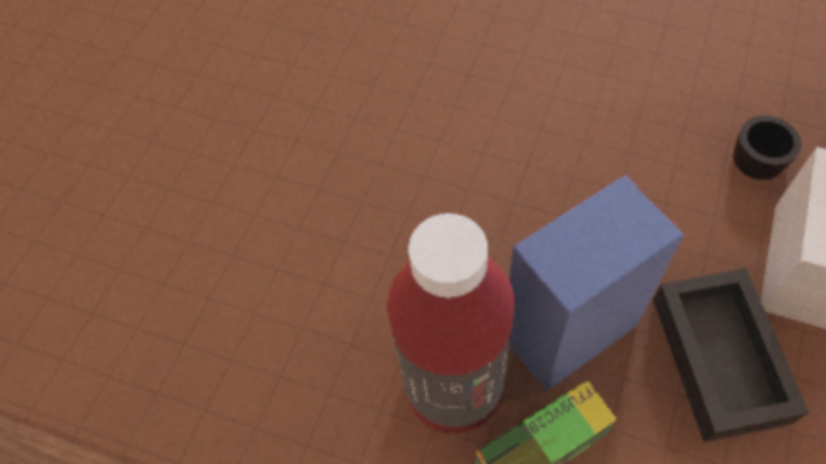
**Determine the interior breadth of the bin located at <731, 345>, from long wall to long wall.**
37 millimeters

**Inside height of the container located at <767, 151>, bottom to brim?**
19 millimeters

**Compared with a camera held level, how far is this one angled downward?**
60 deg

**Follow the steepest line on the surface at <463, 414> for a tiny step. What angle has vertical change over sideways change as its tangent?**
90 deg

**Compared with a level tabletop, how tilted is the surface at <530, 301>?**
90 deg

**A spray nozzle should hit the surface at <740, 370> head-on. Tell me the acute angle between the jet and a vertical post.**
0 deg

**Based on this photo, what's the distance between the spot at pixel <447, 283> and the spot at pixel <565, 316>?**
80 millimeters

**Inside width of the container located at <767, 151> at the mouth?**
30 millimeters

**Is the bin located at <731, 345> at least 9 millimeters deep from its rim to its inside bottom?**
yes

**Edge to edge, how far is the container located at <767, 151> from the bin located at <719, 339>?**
80 millimeters

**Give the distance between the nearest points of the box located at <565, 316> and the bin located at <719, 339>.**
16 millimeters

